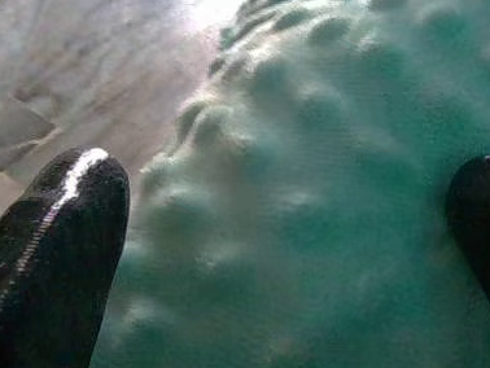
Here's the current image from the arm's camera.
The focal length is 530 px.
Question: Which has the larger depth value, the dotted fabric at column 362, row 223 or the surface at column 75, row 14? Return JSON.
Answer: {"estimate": "surface at column 75, row 14"}

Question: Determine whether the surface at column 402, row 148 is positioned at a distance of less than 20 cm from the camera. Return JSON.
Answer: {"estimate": true}

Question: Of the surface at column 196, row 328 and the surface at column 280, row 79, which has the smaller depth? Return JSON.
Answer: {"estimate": "surface at column 196, row 328"}

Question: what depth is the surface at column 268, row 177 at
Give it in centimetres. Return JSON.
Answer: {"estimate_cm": 10.6}

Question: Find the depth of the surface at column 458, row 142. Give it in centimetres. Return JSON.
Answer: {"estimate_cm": 10.3}

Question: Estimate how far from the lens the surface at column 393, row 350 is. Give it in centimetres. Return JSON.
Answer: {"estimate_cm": 9.1}

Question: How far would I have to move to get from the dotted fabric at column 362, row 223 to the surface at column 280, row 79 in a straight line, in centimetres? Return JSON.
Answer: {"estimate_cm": 4.0}

